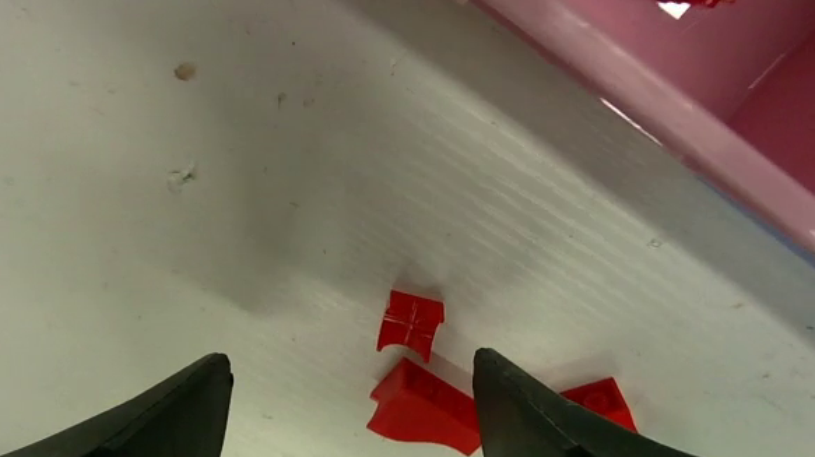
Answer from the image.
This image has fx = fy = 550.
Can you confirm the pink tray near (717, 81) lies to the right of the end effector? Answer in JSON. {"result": true}
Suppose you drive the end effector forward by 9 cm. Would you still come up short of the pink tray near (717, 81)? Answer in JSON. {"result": false}
